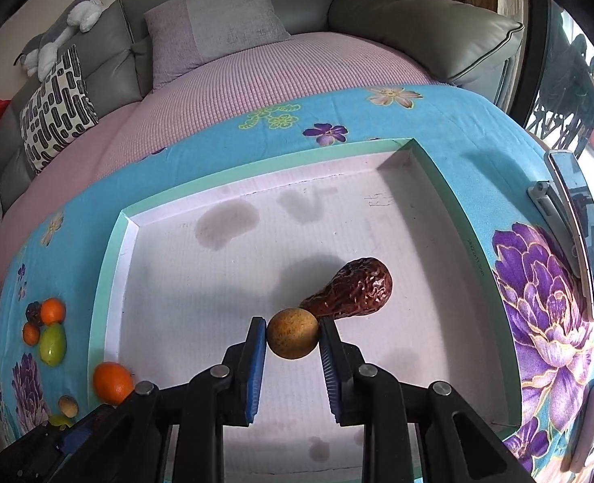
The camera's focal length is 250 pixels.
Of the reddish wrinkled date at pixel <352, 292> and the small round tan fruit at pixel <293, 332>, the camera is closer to the small round tan fruit.
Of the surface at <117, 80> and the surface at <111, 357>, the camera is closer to the surface at <111, 357>.
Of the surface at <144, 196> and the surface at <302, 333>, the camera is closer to the surface at <302, 333>.
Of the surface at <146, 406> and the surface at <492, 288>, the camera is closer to the surface at <146, 406>.
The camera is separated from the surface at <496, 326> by 0.111 m.
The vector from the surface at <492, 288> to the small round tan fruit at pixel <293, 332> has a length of 0.125 m.
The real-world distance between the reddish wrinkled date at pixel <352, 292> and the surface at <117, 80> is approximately 1.053 m.
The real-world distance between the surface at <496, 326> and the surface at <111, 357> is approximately 0.294 m.
